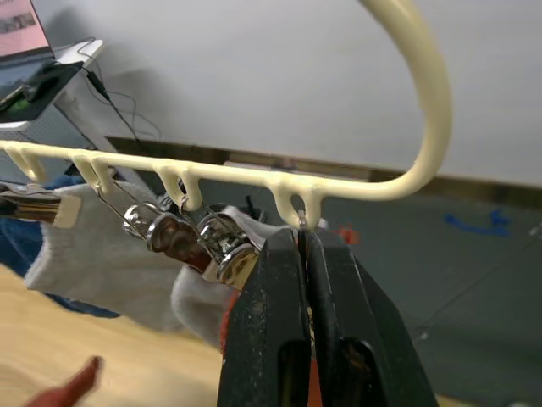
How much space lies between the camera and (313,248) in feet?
0.279

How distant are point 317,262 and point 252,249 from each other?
36 mm

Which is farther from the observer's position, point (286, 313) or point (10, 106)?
point (10, 106)

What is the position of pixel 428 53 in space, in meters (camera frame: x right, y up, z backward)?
(0.032, 0.030, -0.068)

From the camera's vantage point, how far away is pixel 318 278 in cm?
7.5

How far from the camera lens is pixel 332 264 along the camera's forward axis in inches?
2.94

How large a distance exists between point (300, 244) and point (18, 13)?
4.379 feet

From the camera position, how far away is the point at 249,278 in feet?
0.250

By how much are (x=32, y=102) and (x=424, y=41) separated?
1126 millimetres

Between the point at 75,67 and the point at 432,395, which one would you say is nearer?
the point at 432,395

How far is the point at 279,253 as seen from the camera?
0.258 ft

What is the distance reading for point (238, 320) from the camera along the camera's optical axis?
0.064 metres

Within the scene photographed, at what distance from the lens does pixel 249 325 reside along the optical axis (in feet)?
0.204

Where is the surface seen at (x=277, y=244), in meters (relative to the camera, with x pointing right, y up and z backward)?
(0.001, -0.011, -0.083)

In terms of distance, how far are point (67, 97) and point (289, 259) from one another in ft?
3.760

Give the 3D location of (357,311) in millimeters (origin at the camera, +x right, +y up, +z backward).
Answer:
(16, -21, -63)

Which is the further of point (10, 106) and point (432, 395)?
point (10, 106)

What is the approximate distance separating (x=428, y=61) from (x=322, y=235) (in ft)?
0.153

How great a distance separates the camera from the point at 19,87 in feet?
3.073

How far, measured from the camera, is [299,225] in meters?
0.102

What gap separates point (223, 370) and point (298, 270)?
0.084 ft
